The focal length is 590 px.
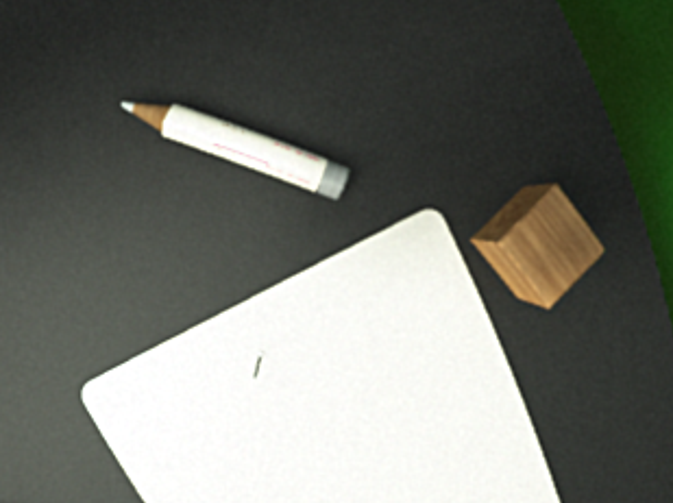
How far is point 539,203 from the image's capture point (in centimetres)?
28.5

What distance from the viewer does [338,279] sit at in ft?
1.054

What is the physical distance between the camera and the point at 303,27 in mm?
313

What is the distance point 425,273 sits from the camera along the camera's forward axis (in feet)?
1.069

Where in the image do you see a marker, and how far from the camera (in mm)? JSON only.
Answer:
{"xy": [245, 146], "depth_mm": 296}

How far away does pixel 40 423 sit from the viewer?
1.015ft

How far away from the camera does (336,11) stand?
1.029ft
